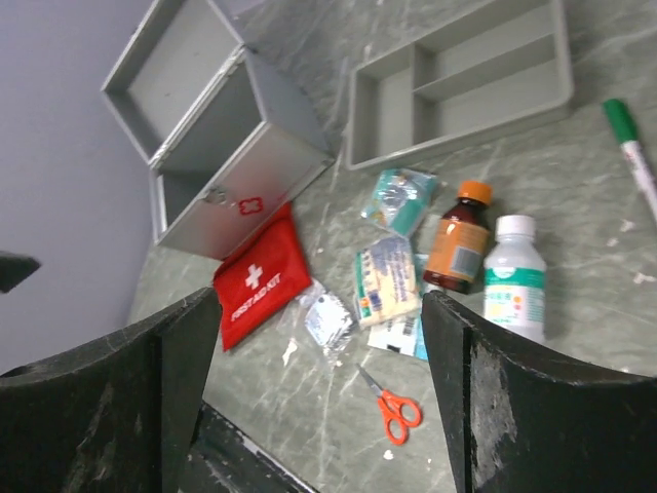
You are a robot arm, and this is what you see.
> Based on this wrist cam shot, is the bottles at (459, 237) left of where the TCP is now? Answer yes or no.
No.
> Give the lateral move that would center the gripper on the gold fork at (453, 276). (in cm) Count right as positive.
Not visible.
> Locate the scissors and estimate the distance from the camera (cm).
(396, 409), 39.0 cm
